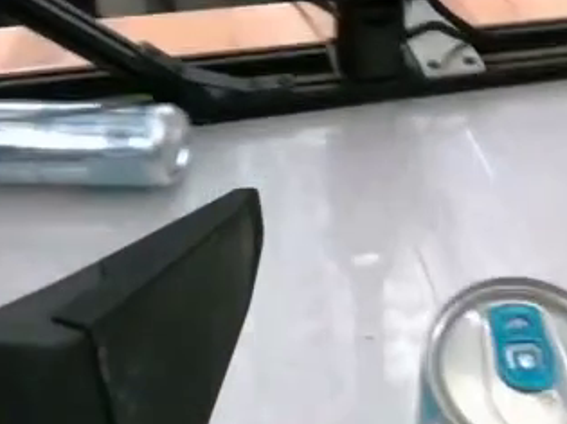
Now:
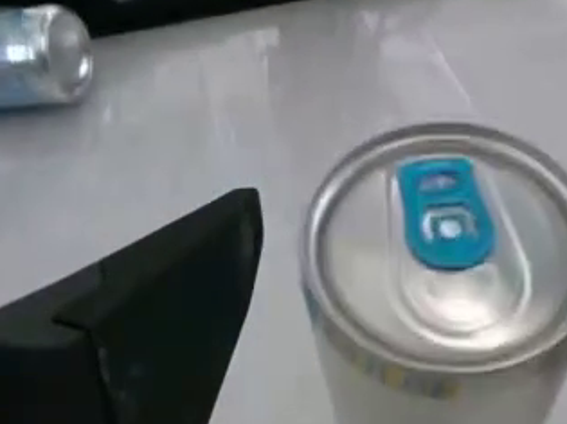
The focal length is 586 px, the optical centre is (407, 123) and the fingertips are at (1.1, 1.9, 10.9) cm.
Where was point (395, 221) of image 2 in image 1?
[487, 351]
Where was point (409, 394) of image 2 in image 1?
out of view
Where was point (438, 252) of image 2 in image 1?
[518, 377]
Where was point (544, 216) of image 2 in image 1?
out of view
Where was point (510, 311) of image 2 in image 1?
out of view
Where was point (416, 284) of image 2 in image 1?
[504, 400]
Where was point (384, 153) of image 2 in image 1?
[476, 296]
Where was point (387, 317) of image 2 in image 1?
[486, 422]
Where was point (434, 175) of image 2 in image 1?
[513, 317]
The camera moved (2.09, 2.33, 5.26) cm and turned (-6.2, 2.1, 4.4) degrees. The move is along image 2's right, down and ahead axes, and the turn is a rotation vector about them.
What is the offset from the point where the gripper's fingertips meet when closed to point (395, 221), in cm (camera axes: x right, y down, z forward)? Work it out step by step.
Same point in image 1: (487, 351)
Lens distortion: small
With the camera's turn undone = (487, 351) rotated by (6.2, -2.1, -4.4) degrees = (477, 274)
Shift in x = 477 − 395 = 82 px
Pixels from centre = 477 − 407 = 70 px
Depth = (focal length × move right − pixels from centre × move ahead) / shift = (586 × 2.09 − 70 × 5.26) / 82 = (1224.74 − 368.2) / 82 = 856.54 / 82 = 10.4 cm
Right of the camera = (x − centre x) × depth / focal length = (395 − 407) × 10.4 / 586 = -0.2 cm
Down from the camera = (y − centre y) × depth / focal length = (221 − 123) × 10.4 / 586 = 1.7 cm
From the fingertips = (right, down, depth) − fingertips = (-0.2, 1.7, 10.4) − (1.1, 1.9, 10.9) = (-1.3, -0.2, -0.5) cm
Between the fingers? yes
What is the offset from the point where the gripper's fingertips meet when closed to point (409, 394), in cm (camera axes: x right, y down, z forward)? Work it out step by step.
Same point in image 1: out of view, so can't triangulate
Estimated depth ≈ 9.0 cm
Right of the camera = (x − centre x) × depth / focal length = (409 − 407) × 9.0 / 586 = 0.0 cm
Down from the camera = (y − centre y) × depth / focal length = (394 − 123) × 9.0 / 586 = 4.2 cm
From the fingertips = (right, down, depth) − fingertips = (0.0, 4.2, 9.0) − (1.1, 1.9, 10.9) = (-1.1, 2.3, -1.9) cm
Between the fingers? maybe
